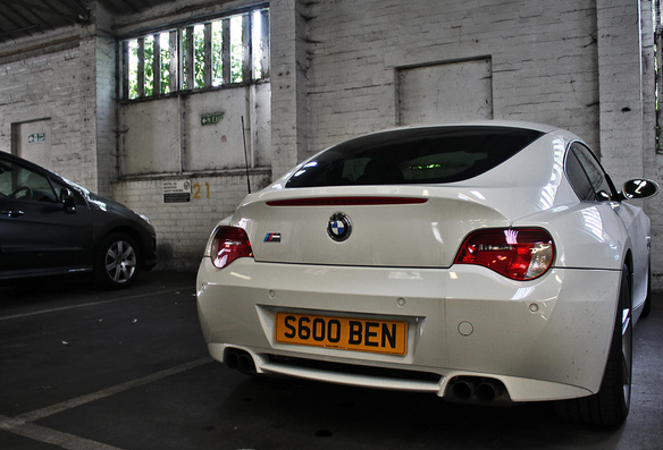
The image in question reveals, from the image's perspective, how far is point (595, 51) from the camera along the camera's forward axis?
6413 mm

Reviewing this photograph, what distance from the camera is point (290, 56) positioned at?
7959 millimetres

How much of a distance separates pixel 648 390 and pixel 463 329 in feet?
4.90

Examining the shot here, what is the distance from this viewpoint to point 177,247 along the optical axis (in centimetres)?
917

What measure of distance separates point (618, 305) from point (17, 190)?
541cm

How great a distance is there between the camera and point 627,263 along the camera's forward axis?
8.64 ft

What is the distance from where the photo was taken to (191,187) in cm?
910

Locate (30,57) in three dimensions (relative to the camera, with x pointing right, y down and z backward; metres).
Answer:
(-5.91, -3.29, -11.14)

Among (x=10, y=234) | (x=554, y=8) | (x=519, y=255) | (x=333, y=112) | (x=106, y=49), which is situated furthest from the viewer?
(x=106, y=49)

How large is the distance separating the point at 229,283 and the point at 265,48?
6.96 metres

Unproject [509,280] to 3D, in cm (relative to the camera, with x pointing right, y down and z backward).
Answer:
(60, 19, -193)

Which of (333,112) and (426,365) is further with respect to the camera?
(333,112)

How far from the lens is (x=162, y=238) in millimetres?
9380

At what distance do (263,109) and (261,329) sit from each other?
670 centimetres

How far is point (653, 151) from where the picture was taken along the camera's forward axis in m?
6.22

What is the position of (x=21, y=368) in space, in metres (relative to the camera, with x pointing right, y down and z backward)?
(-1.80, 0.83, -3.31)

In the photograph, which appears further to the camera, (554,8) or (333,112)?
(333,112)

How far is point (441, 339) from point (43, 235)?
4909 mm

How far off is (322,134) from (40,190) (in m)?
3.76

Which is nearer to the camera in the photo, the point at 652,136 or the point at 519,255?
the point at 519,255

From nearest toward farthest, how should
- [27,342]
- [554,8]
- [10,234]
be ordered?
1. [27,342]
2. [10,234]
3. [554,8]

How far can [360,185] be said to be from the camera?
2288mm

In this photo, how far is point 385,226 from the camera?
2105 millimetres
